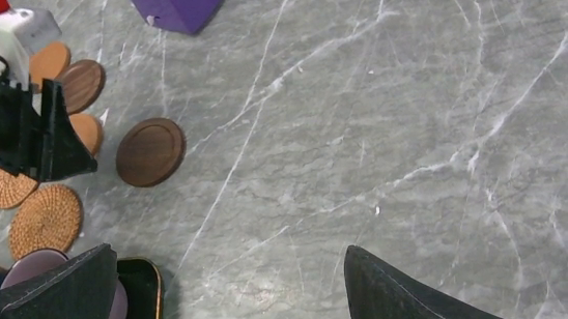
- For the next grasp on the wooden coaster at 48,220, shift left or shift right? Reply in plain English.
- Aligning the TCP with the wooden coaster at 48,220 requires a shift to the left.
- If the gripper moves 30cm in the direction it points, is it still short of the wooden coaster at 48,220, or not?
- No
